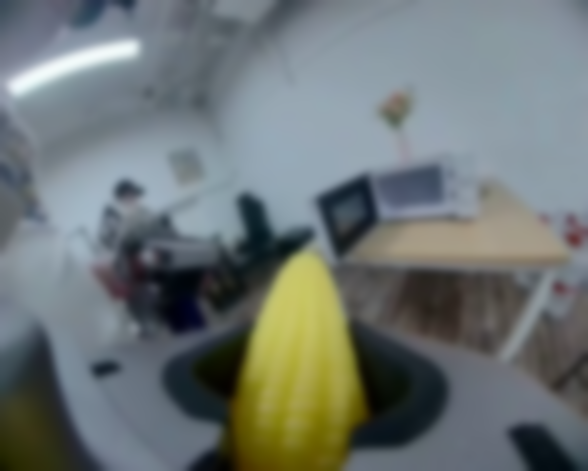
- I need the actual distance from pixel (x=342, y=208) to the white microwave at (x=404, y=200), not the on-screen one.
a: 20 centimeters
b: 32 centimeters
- b
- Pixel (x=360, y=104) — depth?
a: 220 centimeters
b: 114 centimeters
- b
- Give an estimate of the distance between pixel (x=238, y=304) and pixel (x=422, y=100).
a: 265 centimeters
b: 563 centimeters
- a
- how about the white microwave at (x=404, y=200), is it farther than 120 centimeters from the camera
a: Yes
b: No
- b
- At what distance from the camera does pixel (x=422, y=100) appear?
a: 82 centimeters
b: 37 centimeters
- a
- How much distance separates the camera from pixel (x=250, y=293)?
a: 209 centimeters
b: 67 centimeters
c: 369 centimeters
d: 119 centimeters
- a
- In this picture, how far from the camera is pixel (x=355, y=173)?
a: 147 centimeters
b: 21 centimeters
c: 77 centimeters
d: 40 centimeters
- a
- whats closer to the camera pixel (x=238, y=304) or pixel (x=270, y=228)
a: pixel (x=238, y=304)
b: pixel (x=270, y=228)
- a
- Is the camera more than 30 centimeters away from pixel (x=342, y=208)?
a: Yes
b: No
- a
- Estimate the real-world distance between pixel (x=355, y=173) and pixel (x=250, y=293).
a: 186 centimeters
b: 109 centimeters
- a
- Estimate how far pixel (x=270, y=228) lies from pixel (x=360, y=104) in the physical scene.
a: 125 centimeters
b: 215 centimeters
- b
